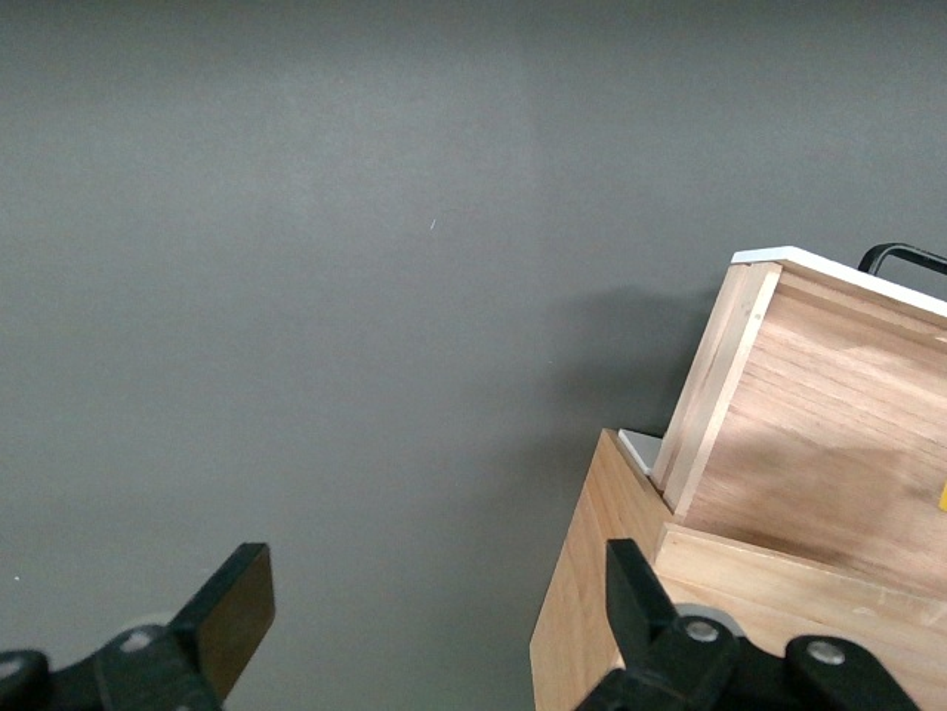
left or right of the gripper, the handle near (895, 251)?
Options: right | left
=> right
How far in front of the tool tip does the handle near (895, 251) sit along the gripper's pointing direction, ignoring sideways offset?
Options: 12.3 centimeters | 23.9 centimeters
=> 23.9 centimeters
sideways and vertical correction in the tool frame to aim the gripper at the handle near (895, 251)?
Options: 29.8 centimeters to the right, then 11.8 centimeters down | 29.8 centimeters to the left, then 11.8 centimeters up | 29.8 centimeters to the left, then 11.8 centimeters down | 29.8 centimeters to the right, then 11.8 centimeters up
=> 29.8 centimeters to the right, then 11.8 centimeters up
